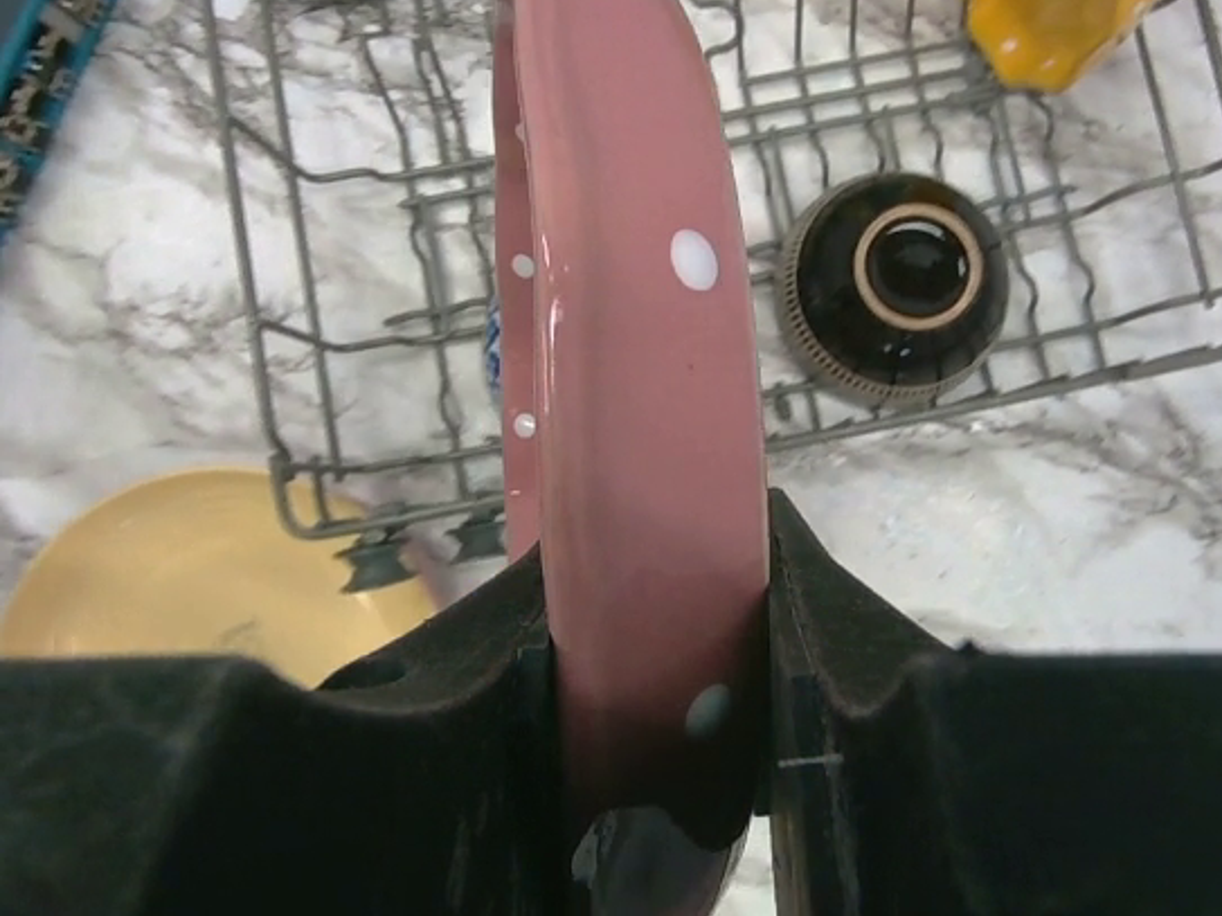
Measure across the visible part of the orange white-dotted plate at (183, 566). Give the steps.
Real size ≈ 16.4 cm
Edge pixels: (39, 554), (428, 592)
Size in the image = √((428 − 39)² + (592 − 554)²) = 391 px
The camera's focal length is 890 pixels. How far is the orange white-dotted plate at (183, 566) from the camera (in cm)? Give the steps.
Depth = focal length × real size / size in the image = 890 × 16.4 / 391 = 37.3 cm
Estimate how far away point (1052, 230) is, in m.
0.446
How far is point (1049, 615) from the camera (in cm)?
42.8
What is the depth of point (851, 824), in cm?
5.3
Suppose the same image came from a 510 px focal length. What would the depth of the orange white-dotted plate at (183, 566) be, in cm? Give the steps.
Depth = focal length × real size / size in the image = 510 × 16.4 / 391 = 21.4 cm
